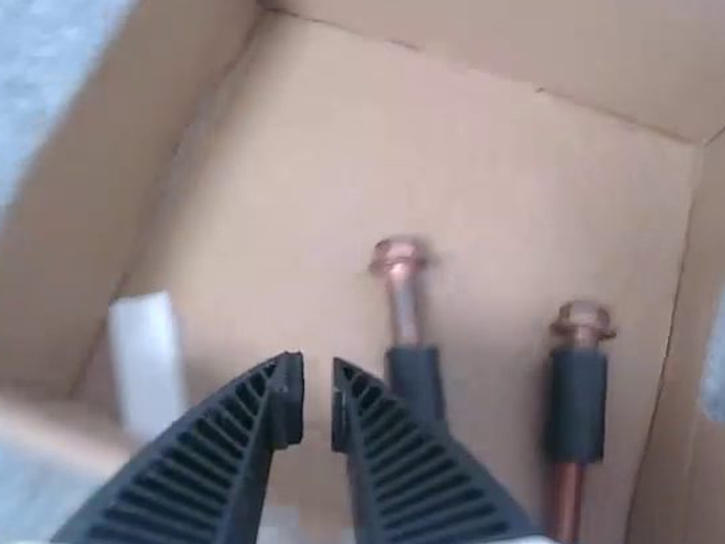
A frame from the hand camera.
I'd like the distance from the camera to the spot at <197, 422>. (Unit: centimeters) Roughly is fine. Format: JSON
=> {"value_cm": 10}
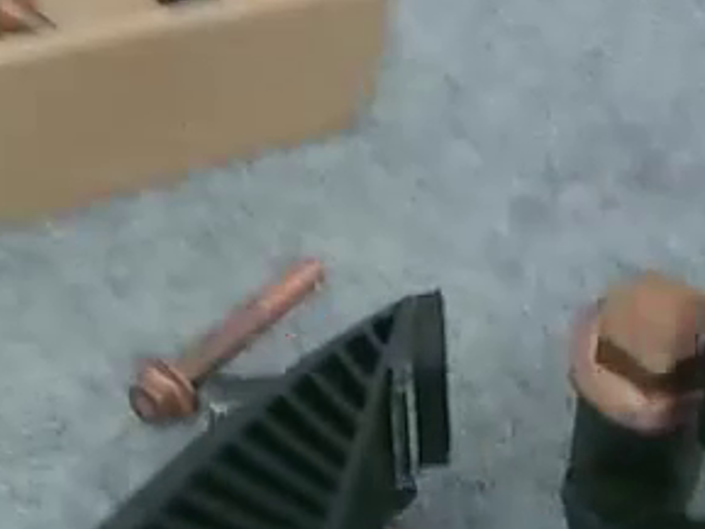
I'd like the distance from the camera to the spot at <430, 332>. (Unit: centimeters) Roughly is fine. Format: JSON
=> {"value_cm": 12}
